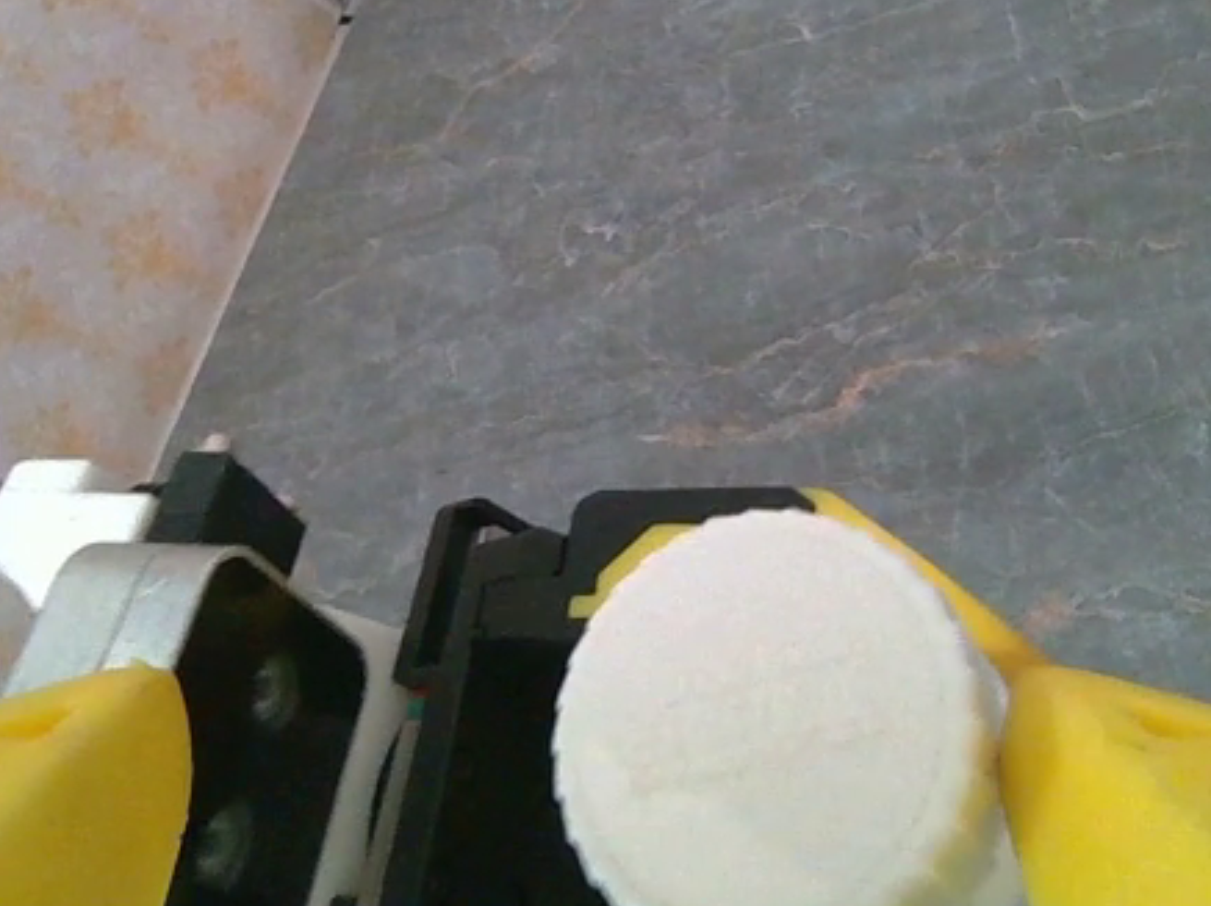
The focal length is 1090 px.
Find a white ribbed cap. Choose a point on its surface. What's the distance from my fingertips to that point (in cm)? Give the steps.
Where the fingertips would meet: at (594, 719), depth ≈ 9.3 cm
White ribbed cap: at (780, 716), depth ≈ 8.8 cm
Forward = object depth − fingertip depth = 8.8 − 9.3 = -0.5 cm
Right of the fingertips ≈ 1.5 cm
Down from the fingertips ≈ -0.2 cm
Distance = √(forward² + right² + down²) = √((-0.5)² + 1.5² + (-0.2)²) = 1.6 cm
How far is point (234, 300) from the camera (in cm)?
71.9
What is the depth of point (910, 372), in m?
0.431
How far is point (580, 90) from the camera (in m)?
0.607
